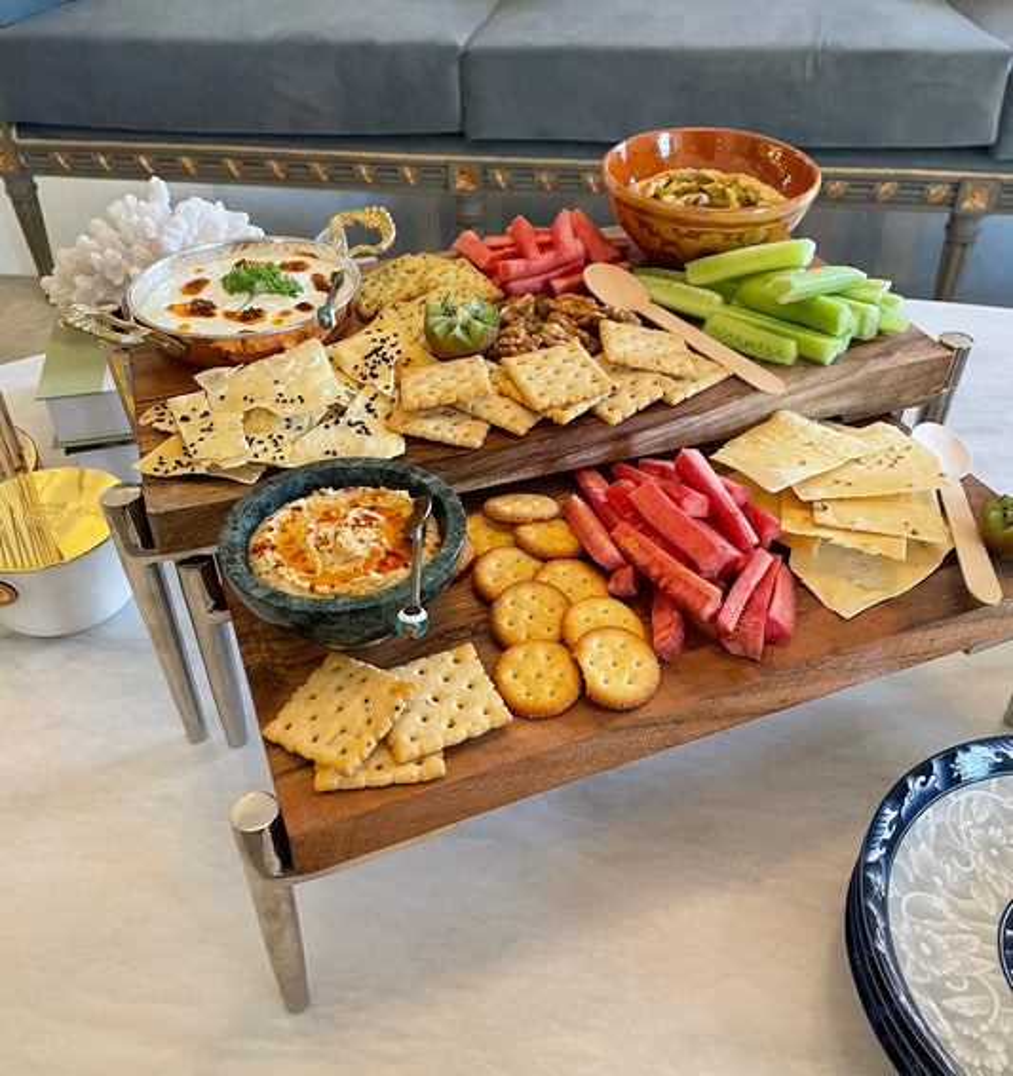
The camera sees the square cracker at column 341, row 713 at a depth of 74.4 centimetres.
The camera sees the wooden serving tray at column 576, row 441 at a depth of 87.9 centimetres.
The camera sees the gold bowl at column 704, row 221 at a depth of 96.6 centimetres.
The camera sees the hummus bowl at column 350, row 607 at a depth of 73.4 centimetres.
Measured end to end, the gold bowl at column 704, row 221 is approximately 13.6 centimetres.
